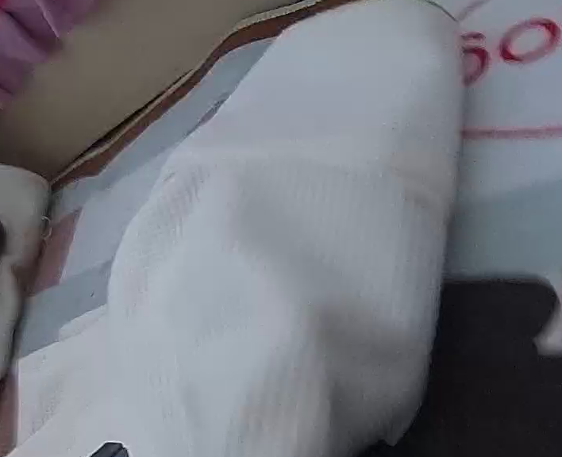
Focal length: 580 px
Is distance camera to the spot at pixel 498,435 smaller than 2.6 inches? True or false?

False.

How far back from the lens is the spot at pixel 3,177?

460 millimeters.

